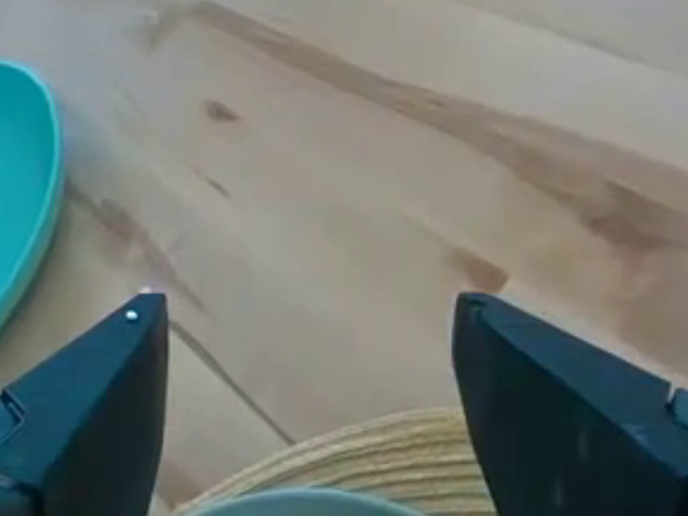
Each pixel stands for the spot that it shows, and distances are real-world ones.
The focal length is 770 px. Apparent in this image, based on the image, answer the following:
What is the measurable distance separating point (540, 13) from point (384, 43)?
0.207 ft

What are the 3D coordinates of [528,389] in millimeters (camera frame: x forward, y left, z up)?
(91, -21, -15)

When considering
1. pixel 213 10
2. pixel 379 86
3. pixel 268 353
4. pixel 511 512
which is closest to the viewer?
pixel 511 512

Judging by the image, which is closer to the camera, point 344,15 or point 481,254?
point 481,254

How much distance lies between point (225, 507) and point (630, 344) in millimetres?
128

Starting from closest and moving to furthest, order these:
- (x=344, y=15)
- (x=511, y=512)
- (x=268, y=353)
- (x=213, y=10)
(x=511, y=512), (x=268, y=353), (x=344, y=15), (x=213, y=10)

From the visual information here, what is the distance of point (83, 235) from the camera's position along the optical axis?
1.113ft

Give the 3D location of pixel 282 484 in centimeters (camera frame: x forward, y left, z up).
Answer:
(25.1, 2.0, -7.2)

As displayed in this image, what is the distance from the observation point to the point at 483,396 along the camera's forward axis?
10.3 centimetres

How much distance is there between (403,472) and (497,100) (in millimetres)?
139

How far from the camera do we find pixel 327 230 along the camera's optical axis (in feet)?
0.957

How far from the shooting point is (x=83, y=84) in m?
0.392

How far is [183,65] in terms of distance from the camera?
1.209 feet

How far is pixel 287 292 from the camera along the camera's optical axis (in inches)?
11.26

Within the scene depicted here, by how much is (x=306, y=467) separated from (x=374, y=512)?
0.038 metres

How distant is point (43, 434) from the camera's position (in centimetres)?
6.5

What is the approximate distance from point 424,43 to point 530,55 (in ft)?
0.146

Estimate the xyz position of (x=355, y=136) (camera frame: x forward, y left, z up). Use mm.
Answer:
(308, -4, 49)

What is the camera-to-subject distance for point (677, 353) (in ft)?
0.756

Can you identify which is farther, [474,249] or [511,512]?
[474,249]

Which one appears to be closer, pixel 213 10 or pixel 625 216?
pixel 625 216

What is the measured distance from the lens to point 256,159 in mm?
321
